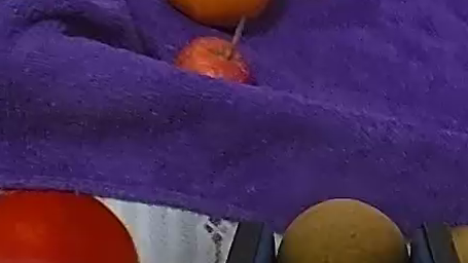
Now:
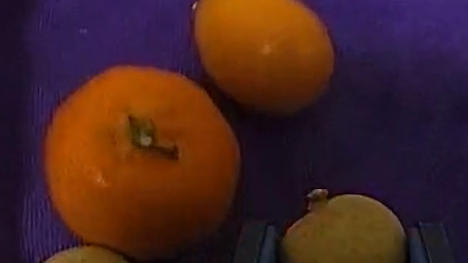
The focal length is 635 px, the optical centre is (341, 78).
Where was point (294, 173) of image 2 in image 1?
[306, 19]
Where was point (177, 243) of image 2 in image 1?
[237, 2]
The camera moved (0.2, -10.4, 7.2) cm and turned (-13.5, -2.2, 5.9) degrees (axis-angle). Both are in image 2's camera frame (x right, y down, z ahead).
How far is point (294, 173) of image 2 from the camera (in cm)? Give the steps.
Same point in image 1: (306, 19)
Lens distortion: small
With the camera's turn undone = (306, 19) rotated by (13.5, 2.2, -5.9) degrees = (315, -135)
Parallax in y = -135 − 173 = -308 px
Pixels from centre = -135 − 78 = -213 px
Depth = (focal length × move down − pixels from centre × move ahead) / parallax = (635 × (-10.4) − (-213) × 7.2) / (-308) = (-6604 − (-1533.6)) / (-308) = -5070.4 / (-308) = 16.5 cm
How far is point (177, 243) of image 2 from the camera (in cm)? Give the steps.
Same point in image 1: (237, 2)
Lens distortion: too large to triangulate
Depth by eye ≈ 12.5 cm
